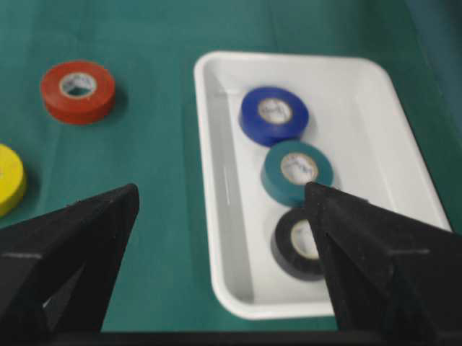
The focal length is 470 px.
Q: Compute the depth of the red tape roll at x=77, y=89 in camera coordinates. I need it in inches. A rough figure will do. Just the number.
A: 19
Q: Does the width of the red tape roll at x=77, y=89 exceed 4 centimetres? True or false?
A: True.
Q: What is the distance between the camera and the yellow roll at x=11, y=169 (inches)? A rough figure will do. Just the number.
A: 16
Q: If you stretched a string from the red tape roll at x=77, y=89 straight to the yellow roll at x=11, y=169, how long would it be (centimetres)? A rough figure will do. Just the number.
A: 12
